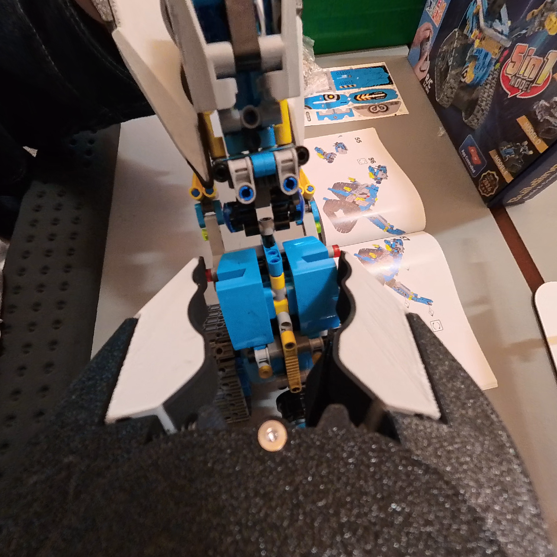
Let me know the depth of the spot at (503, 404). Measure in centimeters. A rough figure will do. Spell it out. Twenty-four centimetres.
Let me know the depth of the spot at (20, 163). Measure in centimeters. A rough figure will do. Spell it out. Twenty-nine centimetres.
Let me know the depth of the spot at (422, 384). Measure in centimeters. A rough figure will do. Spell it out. Seven centimetres.
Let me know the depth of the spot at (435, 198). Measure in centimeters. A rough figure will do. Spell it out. Thirty-three centimetres.
